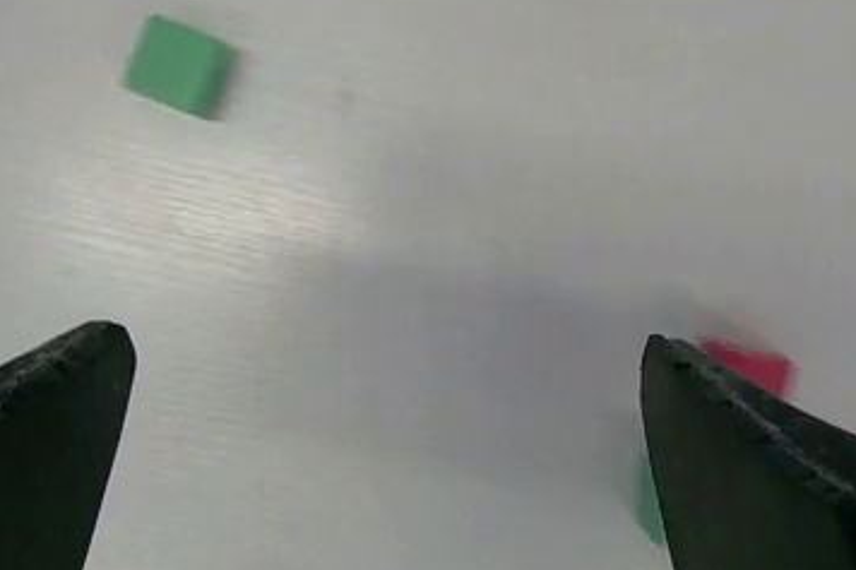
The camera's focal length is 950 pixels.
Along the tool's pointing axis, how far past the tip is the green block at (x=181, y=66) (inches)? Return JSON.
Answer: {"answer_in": 7.6}
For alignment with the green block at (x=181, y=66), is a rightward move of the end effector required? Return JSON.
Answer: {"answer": false}
